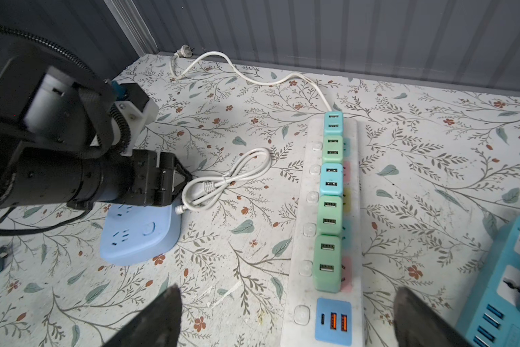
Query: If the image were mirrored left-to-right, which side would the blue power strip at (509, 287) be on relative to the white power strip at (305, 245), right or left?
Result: left
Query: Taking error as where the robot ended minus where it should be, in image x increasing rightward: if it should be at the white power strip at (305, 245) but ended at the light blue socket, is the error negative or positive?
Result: negative
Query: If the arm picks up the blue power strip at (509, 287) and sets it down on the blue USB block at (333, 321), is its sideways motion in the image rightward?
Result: no
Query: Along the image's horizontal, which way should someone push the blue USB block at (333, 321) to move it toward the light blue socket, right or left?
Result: left
